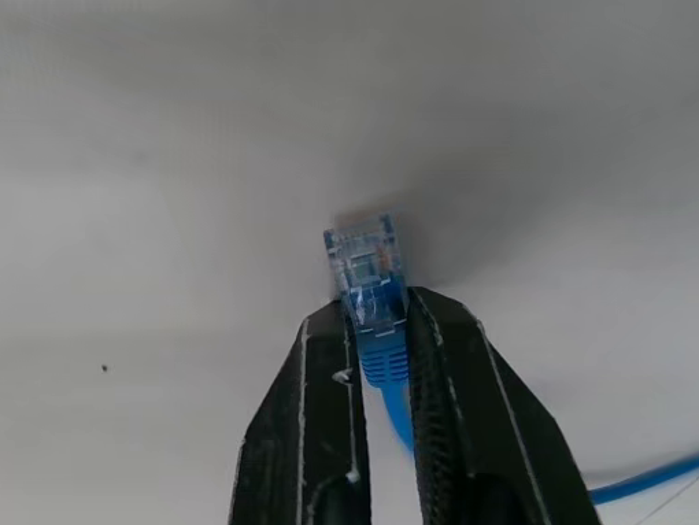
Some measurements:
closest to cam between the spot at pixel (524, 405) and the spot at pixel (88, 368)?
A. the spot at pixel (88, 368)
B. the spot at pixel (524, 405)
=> B. the spot at pixel (524, 405)
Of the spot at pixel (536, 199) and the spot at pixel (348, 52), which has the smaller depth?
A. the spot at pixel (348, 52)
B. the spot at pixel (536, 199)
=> A. the spot at pixel (348, 52)
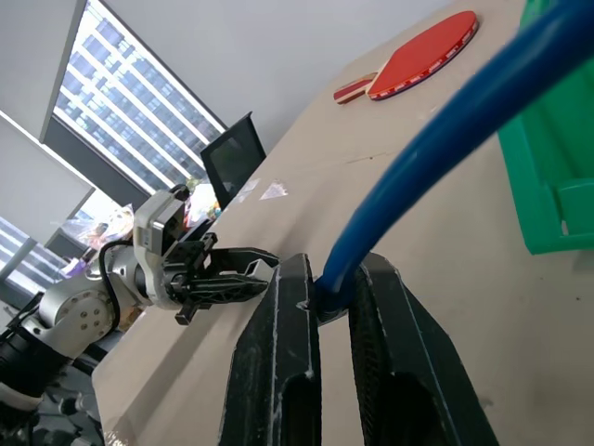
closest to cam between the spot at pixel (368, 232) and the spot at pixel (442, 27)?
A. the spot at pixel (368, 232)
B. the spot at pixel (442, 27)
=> A. the spot at pixel (368, 232)
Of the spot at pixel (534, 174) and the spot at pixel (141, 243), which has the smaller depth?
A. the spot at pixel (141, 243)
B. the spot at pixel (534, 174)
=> B. the spot at pixel (534, 174)
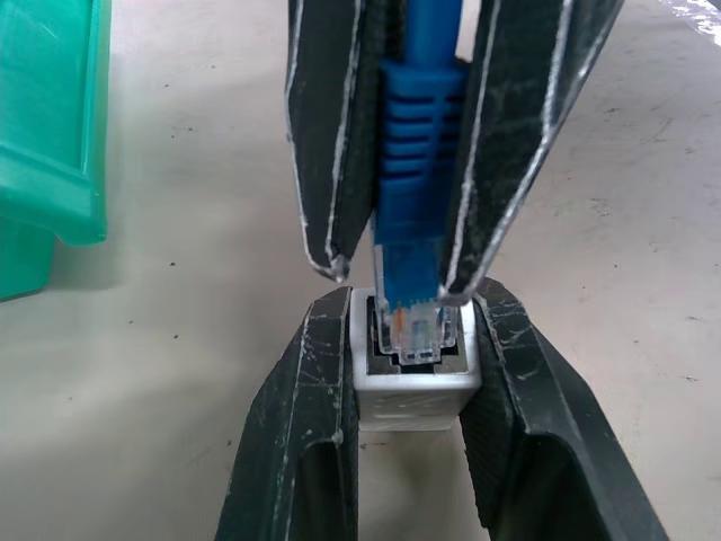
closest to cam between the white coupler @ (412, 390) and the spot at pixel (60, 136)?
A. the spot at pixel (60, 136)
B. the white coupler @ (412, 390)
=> B. the white coupler @ (412, 390)
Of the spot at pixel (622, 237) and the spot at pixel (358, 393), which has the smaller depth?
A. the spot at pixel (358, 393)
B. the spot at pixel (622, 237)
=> A. the spot at pixel (358, 393)
